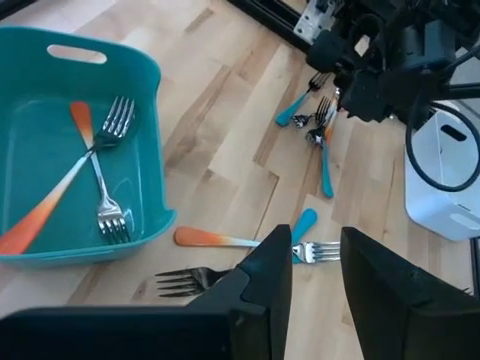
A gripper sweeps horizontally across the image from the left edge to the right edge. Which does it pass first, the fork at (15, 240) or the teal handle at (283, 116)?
The fork
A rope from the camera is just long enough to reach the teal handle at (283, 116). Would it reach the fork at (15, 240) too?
Yes
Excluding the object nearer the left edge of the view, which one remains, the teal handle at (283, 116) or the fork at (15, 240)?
The teal handle
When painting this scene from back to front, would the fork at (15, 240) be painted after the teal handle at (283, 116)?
Yes
